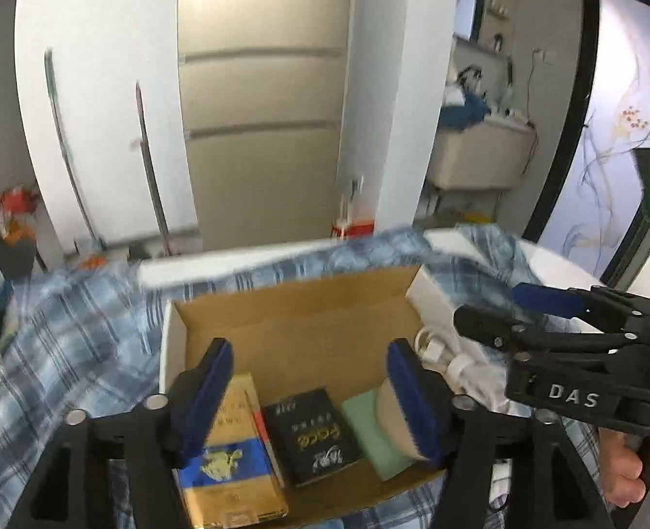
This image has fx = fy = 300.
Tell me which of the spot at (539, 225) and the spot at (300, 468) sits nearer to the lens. The spot at (300, 468).
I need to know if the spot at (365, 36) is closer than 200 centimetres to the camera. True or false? True.
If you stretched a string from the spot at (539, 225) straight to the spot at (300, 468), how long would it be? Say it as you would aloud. Two hundred thirteen centimetres.
